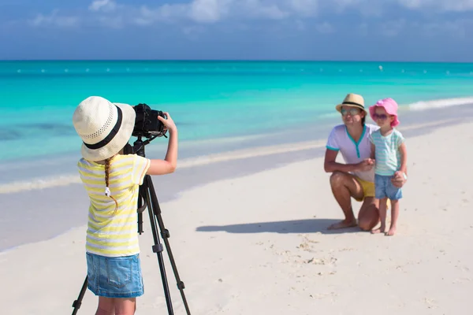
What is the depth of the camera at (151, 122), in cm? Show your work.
Edge pixels: (147, 104), (147, 137)
True size ≈ 14.1 cm
Size in the image = 137 - 104 = 33 px
Focal length ≈ 550 px
Depth = focal length * true size / size in the image = 550 * 14.1 / 33 = 235.0 cm
